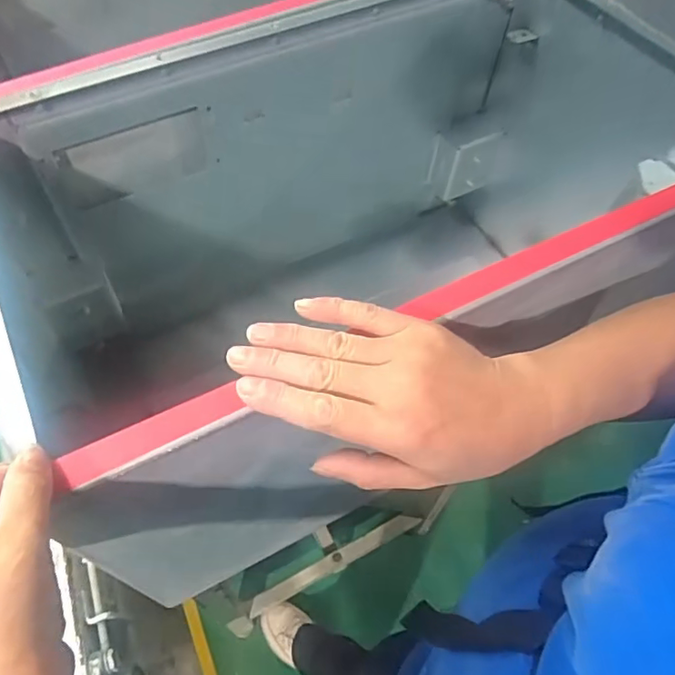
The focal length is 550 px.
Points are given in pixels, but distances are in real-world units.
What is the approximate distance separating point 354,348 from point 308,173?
375mm

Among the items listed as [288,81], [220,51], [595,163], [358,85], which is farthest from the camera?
[595,163]

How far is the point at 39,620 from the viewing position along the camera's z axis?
184 millimetres

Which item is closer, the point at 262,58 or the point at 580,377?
the point at 580,377

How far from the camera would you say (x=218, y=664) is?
1084 millimetres

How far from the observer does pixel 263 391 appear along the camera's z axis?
25.7 cm

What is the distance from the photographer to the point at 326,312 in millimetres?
279

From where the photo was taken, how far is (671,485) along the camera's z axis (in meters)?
0.27

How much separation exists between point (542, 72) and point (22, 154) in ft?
1.62

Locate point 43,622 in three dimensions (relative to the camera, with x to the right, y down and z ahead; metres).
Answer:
(-0.101, 0.098, 0.184)

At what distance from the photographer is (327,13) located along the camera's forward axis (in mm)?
454

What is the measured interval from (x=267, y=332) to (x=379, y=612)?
1.03m

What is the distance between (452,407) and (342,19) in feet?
1.21

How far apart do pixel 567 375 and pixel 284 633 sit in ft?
3.29

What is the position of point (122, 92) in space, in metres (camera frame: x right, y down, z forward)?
(-0.166, -0.189, 0.416)

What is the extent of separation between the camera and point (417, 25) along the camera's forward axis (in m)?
0.52

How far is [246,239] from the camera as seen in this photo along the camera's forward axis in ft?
1.99

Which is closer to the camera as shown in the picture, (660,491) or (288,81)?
(660,491)

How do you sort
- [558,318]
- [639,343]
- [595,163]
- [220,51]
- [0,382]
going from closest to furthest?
[0,382], [639,343], [558,318], [220,51], [595,163]

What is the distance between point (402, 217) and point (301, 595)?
0.80 m

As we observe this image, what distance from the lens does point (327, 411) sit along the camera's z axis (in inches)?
9.79

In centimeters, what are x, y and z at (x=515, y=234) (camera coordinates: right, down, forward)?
(23.4, -13.7, 75.3)

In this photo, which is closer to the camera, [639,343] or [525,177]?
[639,343]
